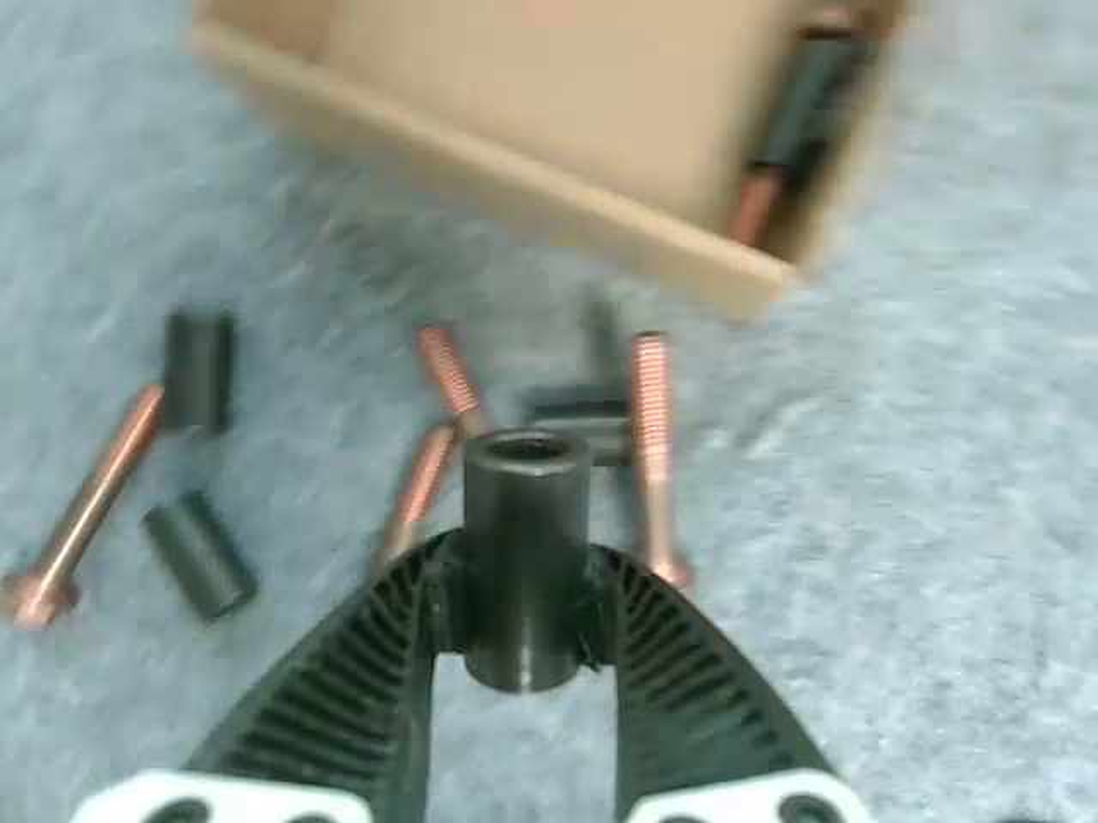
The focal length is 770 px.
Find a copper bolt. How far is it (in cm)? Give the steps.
Location: (40, 592)
Endpoints: (16, 623), (155, 431)
Span in pixels = √((155 - 16)² + (623 - 431)²) = 237 px
Real span ≈ 6.5 cm
Distance = focal length × real span / span in pixels = 770 × 6.5 / 237 = 21.1 cm
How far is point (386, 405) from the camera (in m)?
0.226
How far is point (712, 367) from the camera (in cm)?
21.8
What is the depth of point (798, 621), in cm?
21.0
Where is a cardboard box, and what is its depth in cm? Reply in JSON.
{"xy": [596, 124], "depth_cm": 22.4}
